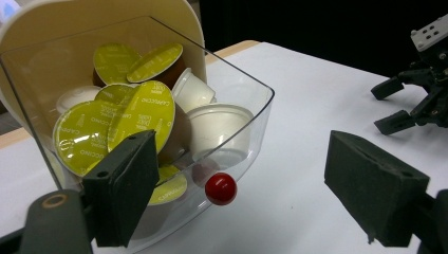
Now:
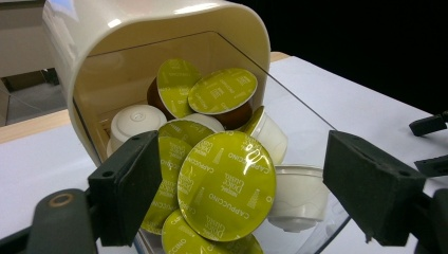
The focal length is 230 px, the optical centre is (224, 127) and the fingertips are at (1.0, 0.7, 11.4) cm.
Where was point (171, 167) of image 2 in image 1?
[103, 124]
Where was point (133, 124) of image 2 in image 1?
[74, 99]
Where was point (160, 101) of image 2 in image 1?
[98, 78]
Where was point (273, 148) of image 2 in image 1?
[197, 99]
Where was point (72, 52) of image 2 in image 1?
out of view
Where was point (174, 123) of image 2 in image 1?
[106, 89]
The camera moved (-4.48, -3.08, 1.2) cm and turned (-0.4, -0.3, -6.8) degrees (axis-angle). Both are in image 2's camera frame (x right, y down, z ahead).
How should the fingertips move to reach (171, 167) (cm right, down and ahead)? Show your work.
Same point in image 1: (103, 124)
Lens distortion: small
Without the rotation = (103, 124) rotated by (0.4, 0.3, 6.8) degrees = (106, 108)
Parallax in x = 106 - 171 = -65 px
Pixels from centre = 106 - 224 = -118 px
Depth = (focal length * move right - pixels from centre * move ahead) / parallax = (230 * (-4.48) - (-118) * 1.2) / (-65) = (-1030.4 - (-141.6)) / (-65) = -888.8 / (-65) = 13.7 cm
Right of the camera = (x - centre x) * depth / focal length = (171 - 224) * 13.7 / 230 = -3.2 cm
Down from the camera = (y - centre y) * depth / focal length = (167 - 127) * 13.7 / 230 = 2.4 cm
Offset = (right, down, depth) - fingertips = (-3.2, 2.4, 13.7) - (1.0, 0.7, 11.4) = (-4.2, 1.7, 2.3) cm
Would the fingertips close on that exact spot? no
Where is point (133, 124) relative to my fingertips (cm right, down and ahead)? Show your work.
Same point in image 1: (74, 99)
Lens distortion: small
Without the rotation = (74, 99) rotated by (0.4, 0.3, 6.8) degrees = (80, 80)
Parallax in x = 80 - 133 = -53 px
Pixels from centre = 80 - 224 = -144 px
Depth = (focal length * move right - pixels from centre * move ahead) / parallax = (230 * (-4.48) - (-144) * 1.2) / (-53) = (-1030.4 - (-172.8)) / (-53) = -857.6 / (-53) = 16.2 cm
Right of the camera = (x - centre x) * depth / focal length = (133 - 224) * 16.2 / 230 = -6.4 cm
Down from the camera = (y - centre y) * depth / focal length = (124 - 127) * 16.2 / 230 = -0.2 cm
Offset = (right, down, depth) - fingertips = (-6.4, -0.2, 16.2) - (1.0, 0.7, 11.4) = (-7.4, -0.9, 4.8) cm
Would the fingertips close on that exact spot? no
